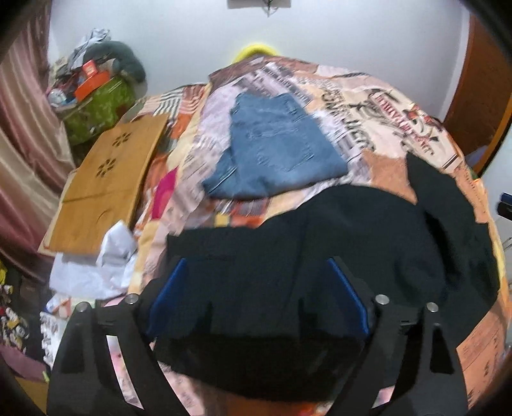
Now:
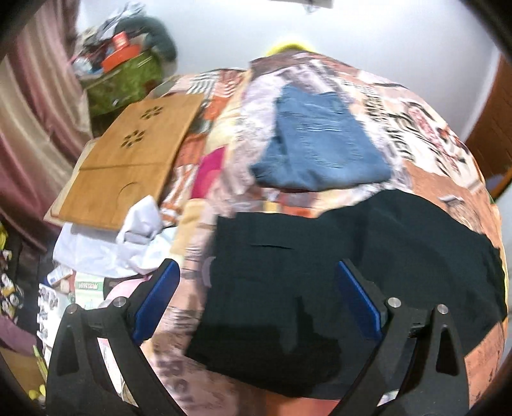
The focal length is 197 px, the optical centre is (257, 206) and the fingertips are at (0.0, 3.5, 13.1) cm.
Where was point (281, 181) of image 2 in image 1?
[230, 193]
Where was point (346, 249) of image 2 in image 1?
[292, 252]
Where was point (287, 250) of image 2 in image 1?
[231, 262]
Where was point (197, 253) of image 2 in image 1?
[153, 270]
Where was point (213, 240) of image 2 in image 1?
[164, 257]
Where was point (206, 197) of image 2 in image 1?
[162, 218]
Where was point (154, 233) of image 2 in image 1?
[129, 254]
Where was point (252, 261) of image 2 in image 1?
[197, 273]
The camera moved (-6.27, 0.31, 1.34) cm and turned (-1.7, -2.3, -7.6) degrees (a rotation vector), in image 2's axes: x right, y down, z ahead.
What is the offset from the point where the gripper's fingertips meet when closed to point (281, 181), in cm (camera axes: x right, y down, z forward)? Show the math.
Match in image 1: (230, 193)
Lens distortion: small
With the camera's turn undone = (230, 193) rotated by (1.7, 2.3, 7.6) degrees = (240, 184)
Parallax in x = 240 - 281 = -41 px
Pixels from centre = 240 - 257 = -17 px
Depth = (focal length · move right - pixels from centre · move ahead) / parallax = (197 · (-6.27) - (-17) · 1.34) / (-41) = (-1235.19 - (-22.78)) / (-41) = -1212.41 / (-41) = 29.6 cm
Right of the camera = (x - centre x) · depth / focal length = (281 - 257) · 29.6 / 197 = 3.6 cm
Down from the camera = (y - centre y) · depth / focal length = (181 - 206) · 29.6 / 197 = -3.8 cm
From the fingertips = (right, down, depth) - fingertips = (3.6, -3.8, 29.6) - (0.0, 3.5, 13.1) = (3.6, -7.3, 16.5) cm
If I closed now, would that point be between the fingertips? no
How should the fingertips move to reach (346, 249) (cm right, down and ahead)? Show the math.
Match in image 1: (292, 252)
Lens distortion: too large to triangulate
Estimated depth ≈ 20.4 cm
Right of the camera ≈ 10.2 cm
Down from the camera ≈ 4.9 cm
From the fingertips = (right, down, depth) - fingertips = (10.2, 4.9, 20.4) - (0.0, 3.5, 13.1) = (10.2, 1.4, 7.3) cm
If I closed now, would that point be between the fingertips? no
